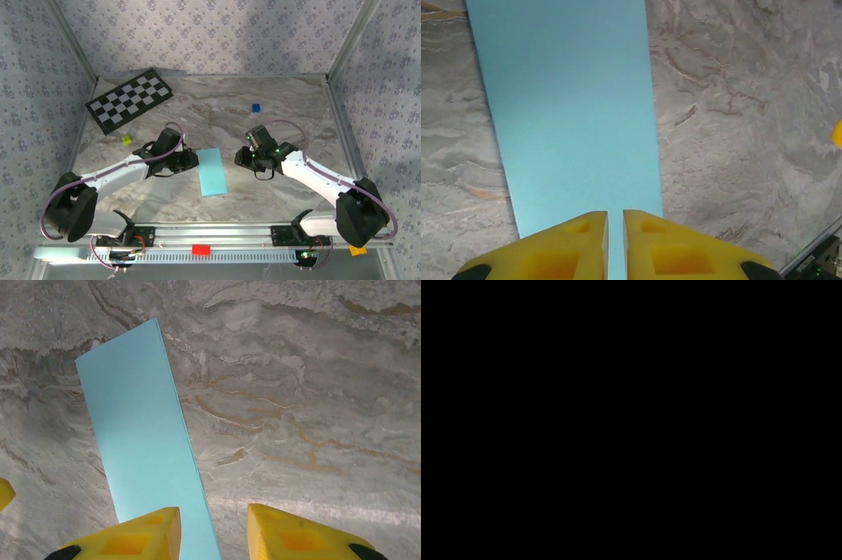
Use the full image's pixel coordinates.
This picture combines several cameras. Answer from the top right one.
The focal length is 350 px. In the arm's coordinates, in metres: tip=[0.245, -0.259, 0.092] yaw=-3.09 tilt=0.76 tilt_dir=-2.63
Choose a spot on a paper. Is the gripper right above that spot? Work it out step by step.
Paper: pixel (560, 64)
Spot straight below the gripper: (499, 160)
Error right in the picture: about 0.032 m
Error up in the picture: about 0.041 m
Picture right, in the arm's axes = (cos(yaw), sin(yaw)) = (cos(-3.09), sin(-3.09)) = (-0.999, -0.052)
Picture up, in the arm's axes = (-sin(yaw), cos(yaw)) = (0.052, -0.999)
Move = error right * picture right + error up * picture up = 0.032 * (-0.999, -0.052) + 0.041 * (0.052, -0.999) = (-0.030, -0.043) m
Goal = tip + move = (0.245, -0.259) + (-0.030, -0.043) = (0.215, -0.302) m
Distance to move = sqrt((-0.030)^2 + (-0.043)^2) = 0.052 m
Lined up (within 0.02 m)? 0.052 >= 0.02, so no
